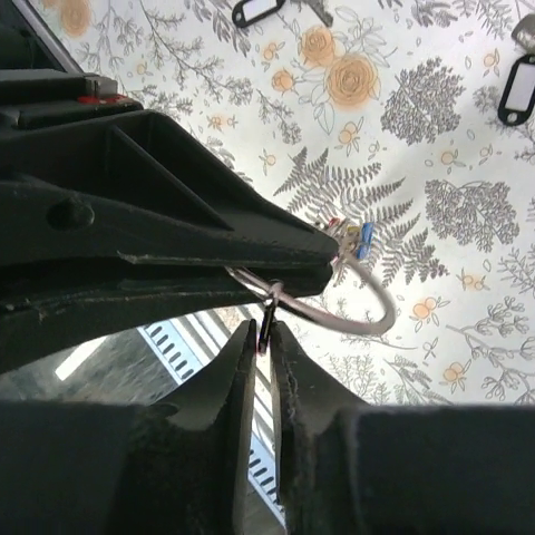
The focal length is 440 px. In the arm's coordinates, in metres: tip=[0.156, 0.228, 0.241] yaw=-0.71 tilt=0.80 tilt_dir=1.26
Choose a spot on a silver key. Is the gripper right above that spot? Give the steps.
Silver key: at (533, 32)
Going straight down, the gripper lands at: (371, 254)
Error right in the image ~ 0.108 m
Error up in the image ~ 0.159 m
Image right, in the arm's axes = (cos(yaw), sin(yaw)) = (cos(-0.71), sin(-0.71)) = (0.758, -0.652)
Image up, in the arm's axes = (-sin(yaw), cos(yaw)) = (0.652, 0.758)
Move = error right * image right + error up * image up = 0.108 * (0.758, -0.652) + 0.159 * (0.652, 0.758) = (0.186, 0.050) m
Goal = tip + move = (0.156, 0.228) + (0.186, 0.050) = (0.342, 0.278) m
Distance to move = sqrt(0.186**2 + 0.050**2) = 0.193 m
Lined up (within 0.02 m)? 0.193 >= 0.02, so no
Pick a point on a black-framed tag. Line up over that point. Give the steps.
Black-framed tag: at (518, 100)
Going straight down, the gripper lands at: (371, 254)
Error right in the image ~ 0.101 m
Error up in the image ~ 0.114 m
Image right, in the arm's axes = (cos(yaw), sin(yaw)) = (cos(-0.71), sin(-0.71)) = (0.758, -0.652)
Image up, in the arm's axes = (-sin(yaw), cos(yaw)) = (0.652, 0.758)
Move = error right * image right + error up * image up = 0.101 * (0.758, -0.652) + 0.114 * (0.652, 0.758) = (0.151, 0.021) m
Goal = tip + move = (0.156, 0.228) + (0.151, 0.021) = (0.307, 0.249) m
Distance to move = sqrt(0.151**2 + 0.021**2) = 0.152 m
Lined up to begin with (within 0.02 m)? 0.152 >= 0.02, so no
